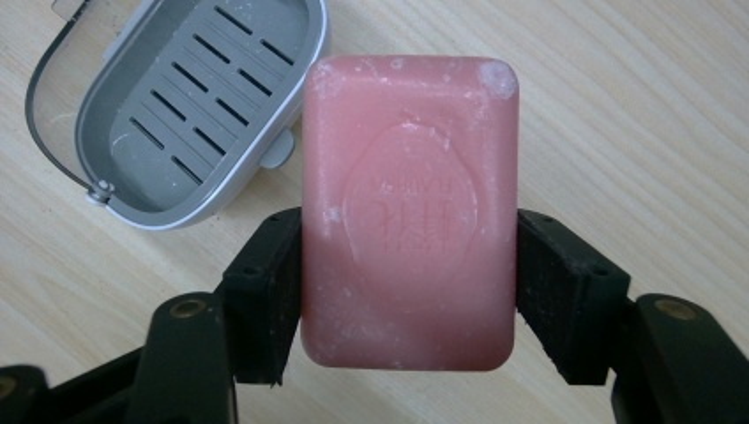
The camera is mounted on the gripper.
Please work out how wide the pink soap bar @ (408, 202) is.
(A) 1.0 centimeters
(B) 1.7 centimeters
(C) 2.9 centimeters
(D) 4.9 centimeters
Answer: D
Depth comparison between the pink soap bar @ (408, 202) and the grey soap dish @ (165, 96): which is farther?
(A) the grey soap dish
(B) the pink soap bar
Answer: A
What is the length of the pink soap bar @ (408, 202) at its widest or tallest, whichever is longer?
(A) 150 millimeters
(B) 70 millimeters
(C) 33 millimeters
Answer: B
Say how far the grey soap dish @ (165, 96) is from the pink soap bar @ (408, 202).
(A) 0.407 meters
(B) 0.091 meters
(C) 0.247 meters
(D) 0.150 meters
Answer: D
